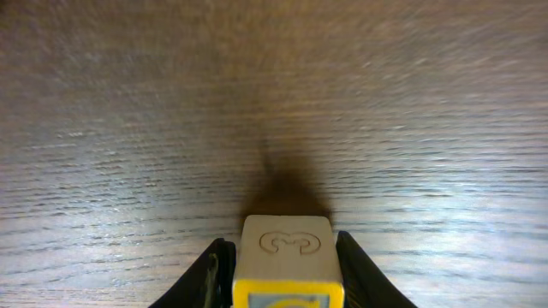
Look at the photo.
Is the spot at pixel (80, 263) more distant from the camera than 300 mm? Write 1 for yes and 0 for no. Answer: 0
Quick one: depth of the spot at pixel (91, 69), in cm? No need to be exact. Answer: About 9 cm.
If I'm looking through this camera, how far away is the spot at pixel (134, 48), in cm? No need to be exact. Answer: About 9 cm.
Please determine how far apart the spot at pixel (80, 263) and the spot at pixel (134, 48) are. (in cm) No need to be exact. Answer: About 9 cm.
